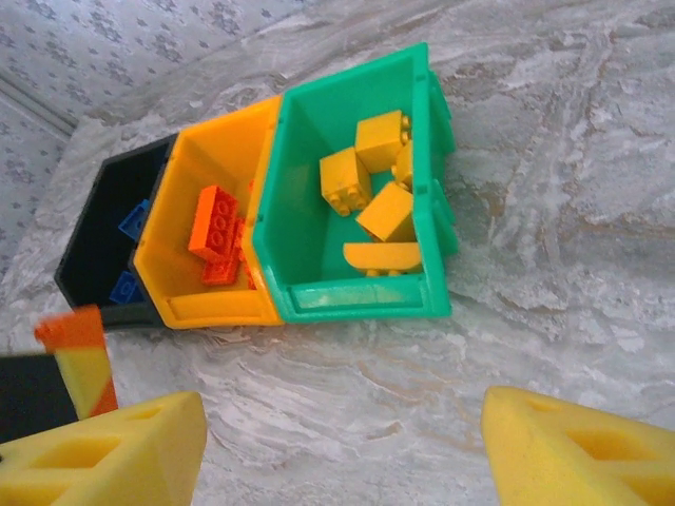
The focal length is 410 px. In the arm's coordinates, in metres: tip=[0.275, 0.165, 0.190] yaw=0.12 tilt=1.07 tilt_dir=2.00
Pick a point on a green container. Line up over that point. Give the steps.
Green container: at (359, 295)
Where the gripper would land: (498, 460)
Error right in the picture: about -0.058 m
Error up in the picture: about 0.096 m
Picture right, in the arm's axes = (cos(yaw), sin(yaw)) = (cos(0.12), sin(0.12)) = (0.993, 0.120)
Picture up, in the arm's axes = (-sin(yaw), cos(yaw)) = (-0.120, 0.993)
Move = error right * picture right + error up * picture up = -0.058 * (0.993, 0.120) + 0.096 * (-0.120, 0.993) = (-0.069, 0.088) m
Goal = tip + move = (0.275, 0.165) + (-0.069, 0.088) = (0.206, 0.253) m
Length of the move = sqrt((-0.069)^2 + 0.088^2) = 0.112 m
Lined up before moving (within 0.02 m)? 0.112 >= 0.02, so no
